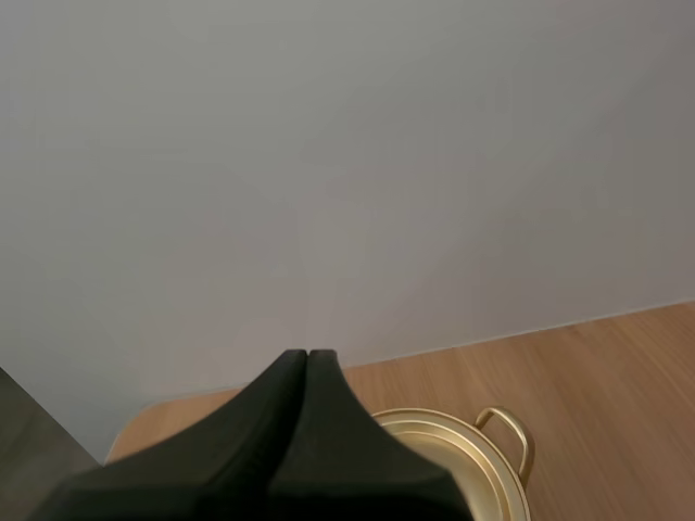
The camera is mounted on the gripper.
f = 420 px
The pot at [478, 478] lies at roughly 12 inches from the camera.
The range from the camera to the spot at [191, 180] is 14 inches.
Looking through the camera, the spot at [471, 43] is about 12 inches away.
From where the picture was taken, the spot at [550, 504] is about 13 inches away.
